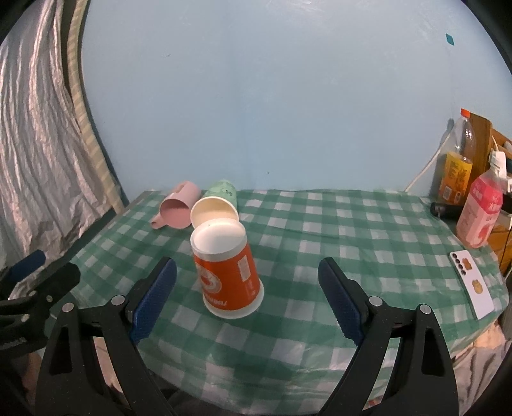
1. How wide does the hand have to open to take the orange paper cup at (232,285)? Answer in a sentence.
Measured across, the orange paper cup at (232,285) comes to 64mm.
